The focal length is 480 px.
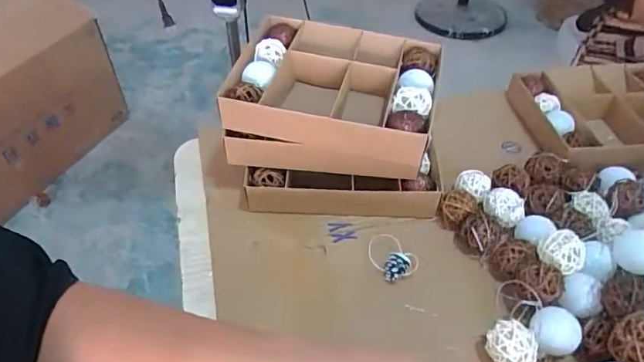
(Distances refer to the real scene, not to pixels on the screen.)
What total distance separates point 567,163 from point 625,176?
0.185ft

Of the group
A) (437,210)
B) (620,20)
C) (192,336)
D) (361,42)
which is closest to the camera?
(192,336)

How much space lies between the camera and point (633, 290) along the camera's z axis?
0.39m

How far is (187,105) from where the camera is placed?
185.5cm

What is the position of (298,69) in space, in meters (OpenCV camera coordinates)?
(-0.026, -0.123, 0.529)

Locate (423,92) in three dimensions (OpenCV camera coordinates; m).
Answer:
(0.098, -0.086, 0.467)

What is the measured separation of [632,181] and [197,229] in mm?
459

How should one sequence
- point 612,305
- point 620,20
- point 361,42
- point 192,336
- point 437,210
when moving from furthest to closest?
1. point 620,20
2. point 361,42
3. point 437,210
4. point 612,305
5. point 192,336

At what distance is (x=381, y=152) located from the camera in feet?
1.50

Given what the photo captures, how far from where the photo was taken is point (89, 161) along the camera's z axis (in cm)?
160.3

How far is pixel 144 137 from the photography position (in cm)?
168.0

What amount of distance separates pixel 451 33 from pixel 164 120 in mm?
1322

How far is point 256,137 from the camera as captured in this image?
18.91 inches

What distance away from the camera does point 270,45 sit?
1.691ft

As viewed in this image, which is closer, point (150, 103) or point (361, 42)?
point (361, 42)

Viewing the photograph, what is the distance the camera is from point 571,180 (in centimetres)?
52.4

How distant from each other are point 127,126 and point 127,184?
0.27 m

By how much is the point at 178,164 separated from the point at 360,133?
0.25 meters

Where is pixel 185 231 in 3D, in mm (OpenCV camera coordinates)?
(-147, 55, 510)

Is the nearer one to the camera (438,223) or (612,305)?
(612,305)

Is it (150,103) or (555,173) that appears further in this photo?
(150,103)

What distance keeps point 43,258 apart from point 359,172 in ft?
0.97

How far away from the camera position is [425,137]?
1.422 ft
